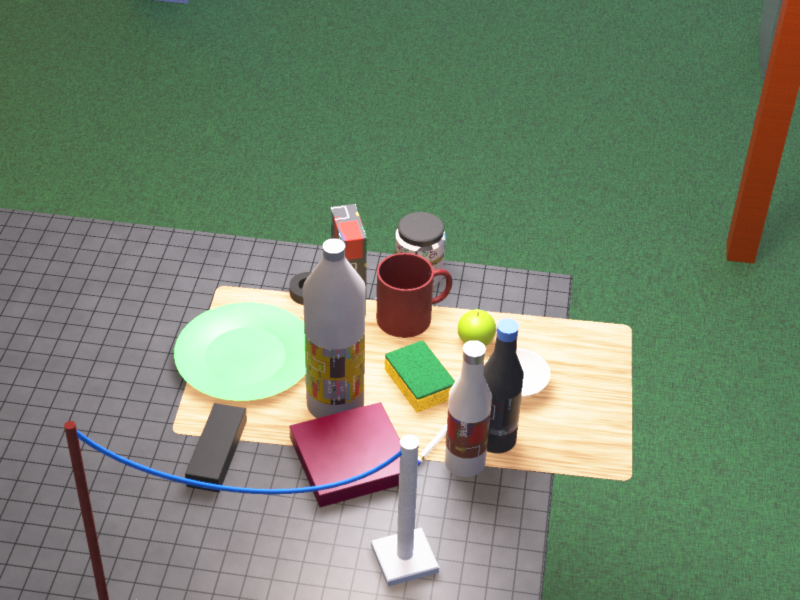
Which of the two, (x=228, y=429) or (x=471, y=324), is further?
(x=471, y=324)

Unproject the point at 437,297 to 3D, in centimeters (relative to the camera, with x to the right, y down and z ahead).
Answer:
(6.0, -0.4, 231.2)

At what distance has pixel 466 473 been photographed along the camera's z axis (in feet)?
6.79

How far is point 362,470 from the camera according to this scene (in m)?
2.04

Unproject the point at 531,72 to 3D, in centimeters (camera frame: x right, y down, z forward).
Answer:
(37.6, -65.1, 411.0)

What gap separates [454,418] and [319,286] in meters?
0.26

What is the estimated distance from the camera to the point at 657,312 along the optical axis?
133.04 inches

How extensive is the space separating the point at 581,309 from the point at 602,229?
30.7 cm

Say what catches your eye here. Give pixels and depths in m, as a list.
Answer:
- mug [411, 303]: 2.235 m

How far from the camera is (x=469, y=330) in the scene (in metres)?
2.23

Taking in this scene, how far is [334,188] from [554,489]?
1.10 m

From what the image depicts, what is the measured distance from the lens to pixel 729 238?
11.531 feet

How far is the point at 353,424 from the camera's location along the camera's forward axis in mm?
2107

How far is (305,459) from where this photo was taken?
205.5 cm

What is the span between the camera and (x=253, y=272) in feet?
7.85

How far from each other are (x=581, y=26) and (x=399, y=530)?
2.69 metres

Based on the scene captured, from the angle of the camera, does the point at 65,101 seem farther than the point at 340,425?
Yes

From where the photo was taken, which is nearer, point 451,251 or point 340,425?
point 340,425
